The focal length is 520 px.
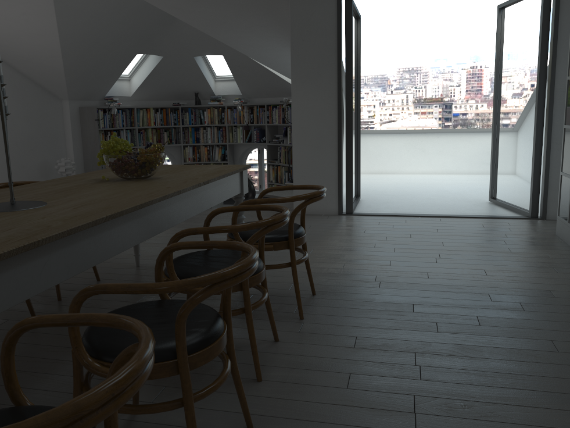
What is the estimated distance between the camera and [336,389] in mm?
2217

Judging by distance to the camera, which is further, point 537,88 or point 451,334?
point 537,88

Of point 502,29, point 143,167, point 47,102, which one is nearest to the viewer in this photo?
point 143,167

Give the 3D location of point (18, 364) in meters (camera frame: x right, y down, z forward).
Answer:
(-1.29, 0.73, 2.51)

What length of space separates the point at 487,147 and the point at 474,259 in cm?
567

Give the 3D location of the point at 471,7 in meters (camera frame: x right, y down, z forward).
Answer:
(7.27, -8.05, 19.89)

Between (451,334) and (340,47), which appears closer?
(451,334)

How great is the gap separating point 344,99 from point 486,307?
5452 millimetres

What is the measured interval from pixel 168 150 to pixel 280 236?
27.3 ft

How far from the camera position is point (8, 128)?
7753 mm

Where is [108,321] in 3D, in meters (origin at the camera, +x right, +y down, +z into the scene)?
(-0.41, 0.25, 1.19)

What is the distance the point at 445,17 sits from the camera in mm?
20387

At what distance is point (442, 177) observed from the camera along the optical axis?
29.5 feet

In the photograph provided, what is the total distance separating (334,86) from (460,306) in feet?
10.7

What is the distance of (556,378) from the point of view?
2.26m

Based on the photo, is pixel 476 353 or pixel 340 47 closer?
pixel 476 353

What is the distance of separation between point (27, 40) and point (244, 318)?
5.96 m

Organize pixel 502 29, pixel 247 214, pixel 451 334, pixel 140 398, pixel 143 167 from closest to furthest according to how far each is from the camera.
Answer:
pixel 140 398 → pixel 451 334 → pixel 143 167 → pixel 247 214 → pixel 502 29

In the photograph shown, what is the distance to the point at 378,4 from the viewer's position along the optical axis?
2144 cm

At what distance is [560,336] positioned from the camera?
8.78 ft

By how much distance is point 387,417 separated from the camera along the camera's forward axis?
2.01 meters

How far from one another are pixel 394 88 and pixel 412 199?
16094mm

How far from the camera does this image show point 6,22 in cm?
656
